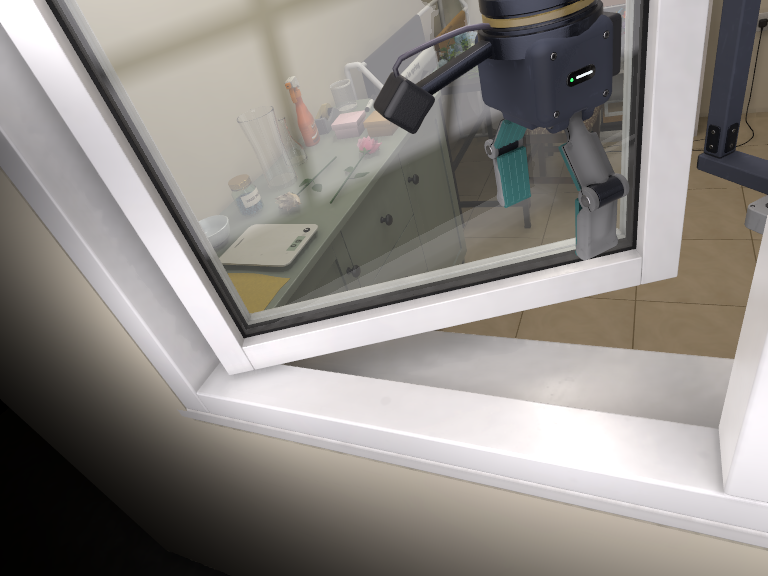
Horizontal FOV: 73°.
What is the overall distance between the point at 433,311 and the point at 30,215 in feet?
1.628

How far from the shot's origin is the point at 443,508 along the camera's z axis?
2.254 ft

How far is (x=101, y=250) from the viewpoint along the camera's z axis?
1.983ft

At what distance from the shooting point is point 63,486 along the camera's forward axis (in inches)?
76.82

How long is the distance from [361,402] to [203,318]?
23.7 centimetres

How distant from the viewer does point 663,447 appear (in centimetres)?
50.7

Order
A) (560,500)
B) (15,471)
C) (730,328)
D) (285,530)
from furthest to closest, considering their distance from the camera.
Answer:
(15,471), (730,328), (285,530), (560,500)

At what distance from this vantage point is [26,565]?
1719 mm

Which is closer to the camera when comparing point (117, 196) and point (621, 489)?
point (621, 489)

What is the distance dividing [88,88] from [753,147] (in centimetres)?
293.0

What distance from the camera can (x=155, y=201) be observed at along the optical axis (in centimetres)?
57.9

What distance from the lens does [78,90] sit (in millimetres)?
500

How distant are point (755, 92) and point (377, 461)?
3.071m

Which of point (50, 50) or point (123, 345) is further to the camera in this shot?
point (123, 345)

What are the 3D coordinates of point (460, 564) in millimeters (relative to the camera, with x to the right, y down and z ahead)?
(118, 426, 793)

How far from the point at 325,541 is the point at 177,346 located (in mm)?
502

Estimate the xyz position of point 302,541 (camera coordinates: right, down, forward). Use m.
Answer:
(-0.162, 0.503, 1.020)

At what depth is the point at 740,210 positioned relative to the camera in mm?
2169

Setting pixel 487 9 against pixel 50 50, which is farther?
pixel 50 50

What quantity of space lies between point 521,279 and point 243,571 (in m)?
1.207

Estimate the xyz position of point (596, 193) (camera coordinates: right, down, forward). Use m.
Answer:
(0.125, -0.056, 0.303)

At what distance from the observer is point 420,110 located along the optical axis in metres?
0.289

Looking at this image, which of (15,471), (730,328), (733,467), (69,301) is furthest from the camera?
(15,471)
